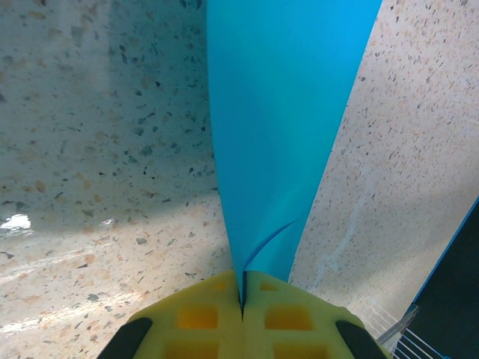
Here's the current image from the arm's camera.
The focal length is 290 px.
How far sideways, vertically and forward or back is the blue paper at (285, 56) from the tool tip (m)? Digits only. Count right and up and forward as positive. (0.014, 0.065, 0.044)
